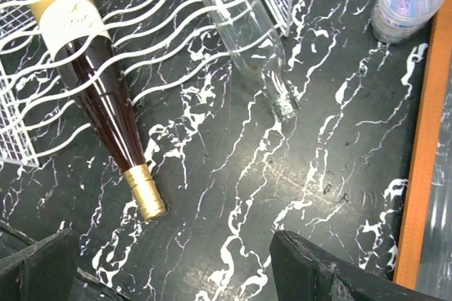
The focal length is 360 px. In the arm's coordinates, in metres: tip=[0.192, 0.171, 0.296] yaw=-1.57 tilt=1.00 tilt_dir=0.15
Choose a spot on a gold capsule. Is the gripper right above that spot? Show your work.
Gold capsule: at (145, 193)
Spot straight below the gripper: (239, 234)
Gap right in the image ~ -0.103 m
Gap up in the image ~ 0.048 m
Image right, in the arm's axes = (cos(yaw), sin(yaw)) = (cos(-1.57), sin(-1.57)) = (0.001, -1.000)
Image up, in the arm's axes = (-sin(yaw), cos(yaw)) = (1.000, 0.001)
Move = gap right * image right + gap up * image up = -0.103 * (0.001, -1.000) + 0.048 * (1.000, 0.001) = (0.048, 0.103) m
Target = tip + move = (0.192, 0.171) + (0.048, 0.103) = (0.240, 0.274) m
Length of the move = sqrt(0.048**2 + 0.103**2) = 0.114 m
Lined up (within 0.02 m)? 0.114 >= 0.02, so no
